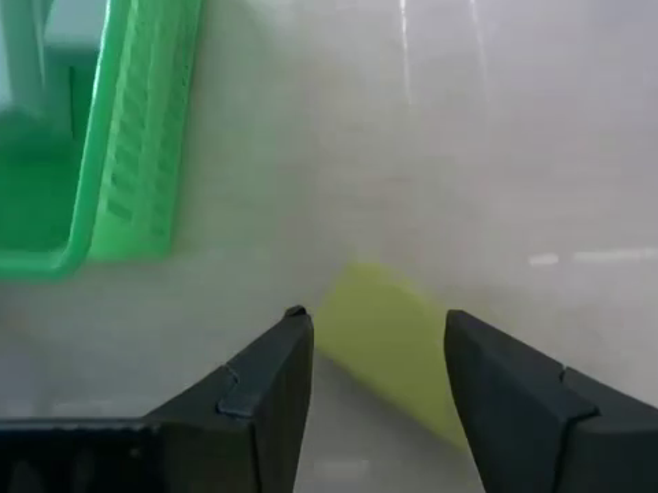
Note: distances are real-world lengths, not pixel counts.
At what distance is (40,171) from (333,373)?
0.136 m

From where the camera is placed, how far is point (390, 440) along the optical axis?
0.459 feet

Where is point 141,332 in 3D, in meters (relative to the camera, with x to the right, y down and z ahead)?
(-0.066, 0.030, 0.158)

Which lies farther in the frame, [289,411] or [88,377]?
[88,377]

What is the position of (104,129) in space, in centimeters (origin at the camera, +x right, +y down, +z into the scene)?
(-5.7, -3.0, 11.5)

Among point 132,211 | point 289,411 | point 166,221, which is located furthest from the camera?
point 166,221

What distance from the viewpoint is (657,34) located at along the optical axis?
144 millimetres

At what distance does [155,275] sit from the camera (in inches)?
6.28

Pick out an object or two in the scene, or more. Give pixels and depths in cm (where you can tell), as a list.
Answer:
- bright green slotted plastic basket (124, 163): 12.2 cm
- small pale lime-green block (392, 348)

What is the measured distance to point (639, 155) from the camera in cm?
14.0

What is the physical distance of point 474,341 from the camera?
8.6 centimetres

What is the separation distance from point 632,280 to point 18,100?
0.207 meters

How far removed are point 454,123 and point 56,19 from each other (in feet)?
0.469

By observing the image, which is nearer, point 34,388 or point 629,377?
point 629,377

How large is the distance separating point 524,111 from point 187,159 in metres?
0.119

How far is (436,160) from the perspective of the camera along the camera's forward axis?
0.150 metres

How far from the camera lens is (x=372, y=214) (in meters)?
0.151

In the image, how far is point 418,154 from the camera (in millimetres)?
151
